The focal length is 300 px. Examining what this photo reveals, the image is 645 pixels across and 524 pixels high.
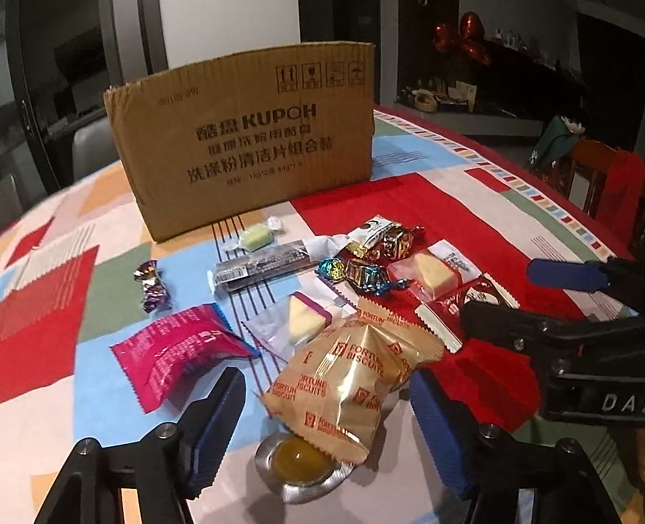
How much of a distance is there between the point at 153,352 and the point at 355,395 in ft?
0.34

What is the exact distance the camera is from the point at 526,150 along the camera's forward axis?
8.438 ft

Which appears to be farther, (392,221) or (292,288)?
(392,221)

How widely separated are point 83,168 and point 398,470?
0.79 m

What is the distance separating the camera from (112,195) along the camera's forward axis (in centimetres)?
36.9

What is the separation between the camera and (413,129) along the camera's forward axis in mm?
485

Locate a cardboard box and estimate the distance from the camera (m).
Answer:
(243, 135), 0.227 m

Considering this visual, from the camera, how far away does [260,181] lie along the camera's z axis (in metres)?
0.26

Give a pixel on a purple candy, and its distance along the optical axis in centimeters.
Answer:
(153, 288), 18.6 centimeters

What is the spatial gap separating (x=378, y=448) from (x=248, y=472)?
0.209 ft

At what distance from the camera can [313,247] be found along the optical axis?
0.21 meters

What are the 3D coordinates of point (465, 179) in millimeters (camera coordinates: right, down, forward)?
(172, -105, 327)

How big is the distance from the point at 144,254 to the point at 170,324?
0.13 m

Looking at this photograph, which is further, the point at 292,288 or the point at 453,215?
the point at 453,215

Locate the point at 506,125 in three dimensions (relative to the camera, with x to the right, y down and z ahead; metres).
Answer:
(1.795, -1.413, 2.334)

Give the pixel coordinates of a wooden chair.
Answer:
[598, 178]

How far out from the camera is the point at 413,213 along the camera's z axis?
26.7cm

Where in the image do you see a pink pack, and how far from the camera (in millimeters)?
[179, 353], 131 millimeters

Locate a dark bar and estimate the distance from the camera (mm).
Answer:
[262,268], 200 mm

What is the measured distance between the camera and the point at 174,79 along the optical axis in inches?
6.77

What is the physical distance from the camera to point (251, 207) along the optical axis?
276 millimetres

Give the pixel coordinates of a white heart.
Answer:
[471,300]

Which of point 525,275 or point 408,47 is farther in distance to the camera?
point 408,47
